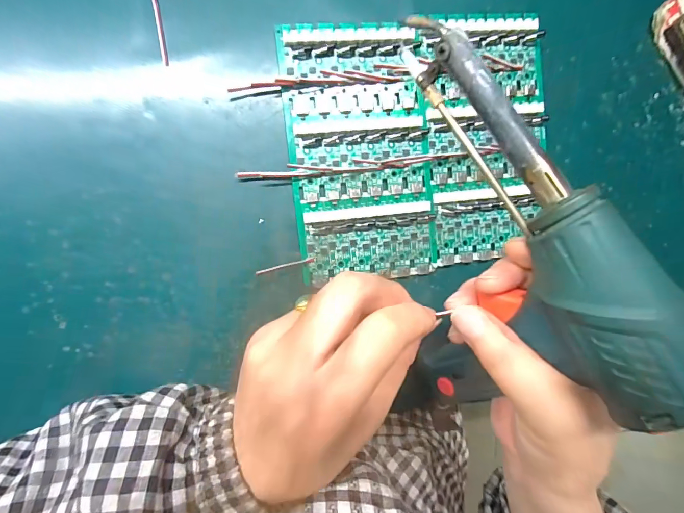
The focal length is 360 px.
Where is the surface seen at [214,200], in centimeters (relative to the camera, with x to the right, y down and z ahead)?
(-9.0, -4.0, 25.6)

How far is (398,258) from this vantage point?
27.9 cm

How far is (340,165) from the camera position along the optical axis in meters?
0.266

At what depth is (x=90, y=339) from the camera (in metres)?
0.245

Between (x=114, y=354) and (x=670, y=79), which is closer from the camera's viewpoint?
(x=114, y=354)

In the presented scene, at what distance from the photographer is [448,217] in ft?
0.927

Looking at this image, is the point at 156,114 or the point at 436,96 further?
the point at 156,114

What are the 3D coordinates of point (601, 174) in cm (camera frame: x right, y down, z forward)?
(22.1, -7.0, 30.5)

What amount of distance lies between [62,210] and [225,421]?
182 millimetres

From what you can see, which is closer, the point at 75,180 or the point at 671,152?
the point at 75,180

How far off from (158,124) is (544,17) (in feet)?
1.015

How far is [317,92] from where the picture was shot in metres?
0.262

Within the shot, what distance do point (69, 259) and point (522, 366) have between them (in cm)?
28.2

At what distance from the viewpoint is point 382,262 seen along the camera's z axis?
10.90 inches

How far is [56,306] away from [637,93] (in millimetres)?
480

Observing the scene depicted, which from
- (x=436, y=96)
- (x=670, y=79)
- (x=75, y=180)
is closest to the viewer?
(x=436, y=96)

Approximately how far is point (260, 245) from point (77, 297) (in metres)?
0.126

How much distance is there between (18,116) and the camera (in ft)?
0.755

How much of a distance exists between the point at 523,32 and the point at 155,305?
13.52 inches

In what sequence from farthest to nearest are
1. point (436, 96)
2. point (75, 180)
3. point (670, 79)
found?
point (670, 79) > point (75, 180) > point (436, 96)

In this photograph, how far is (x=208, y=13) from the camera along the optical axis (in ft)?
0.818

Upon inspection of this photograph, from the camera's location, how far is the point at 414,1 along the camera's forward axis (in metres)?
0.275

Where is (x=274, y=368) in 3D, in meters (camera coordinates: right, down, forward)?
(-0.028, 0.046, 0.148)
